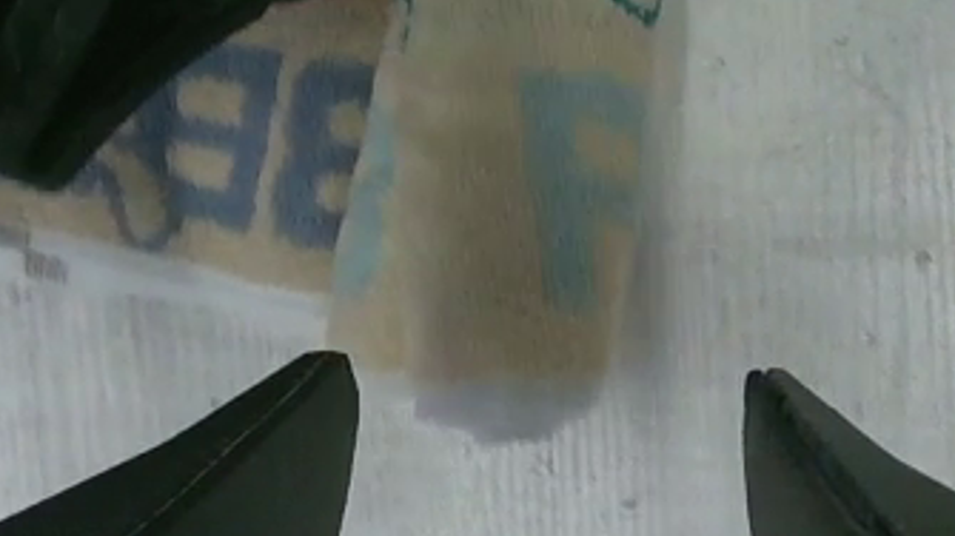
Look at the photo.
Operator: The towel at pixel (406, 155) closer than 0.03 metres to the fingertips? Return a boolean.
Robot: false
